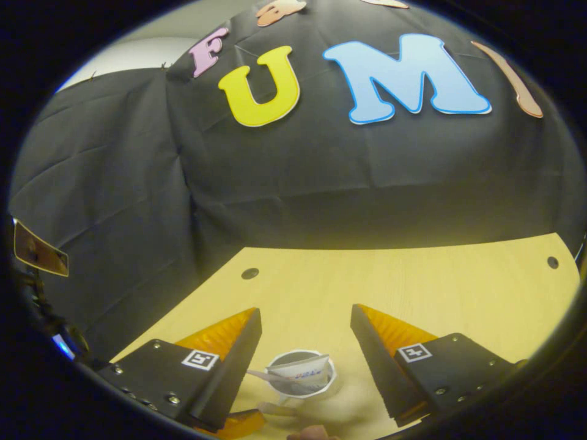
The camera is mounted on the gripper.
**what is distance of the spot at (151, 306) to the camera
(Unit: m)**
I'd say 0.646 m.

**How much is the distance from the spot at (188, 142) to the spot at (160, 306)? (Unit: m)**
It's about 0.870 m.

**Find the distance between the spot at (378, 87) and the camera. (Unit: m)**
About 0.334 m from the camera.

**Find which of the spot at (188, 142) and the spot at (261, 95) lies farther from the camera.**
The spot at (188, 142) sits farther back.

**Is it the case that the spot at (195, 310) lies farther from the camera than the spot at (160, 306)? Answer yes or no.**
no

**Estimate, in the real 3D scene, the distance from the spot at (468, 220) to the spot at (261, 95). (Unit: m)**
The distance is about 0.708 m.

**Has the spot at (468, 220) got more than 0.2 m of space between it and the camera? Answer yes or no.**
yes

